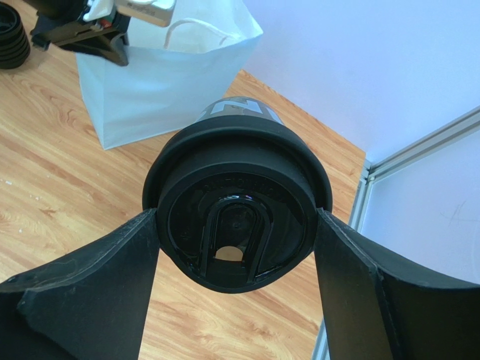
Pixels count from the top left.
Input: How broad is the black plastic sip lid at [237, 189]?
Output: ~8 centimeters
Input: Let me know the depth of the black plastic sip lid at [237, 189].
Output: ~14 centimeters
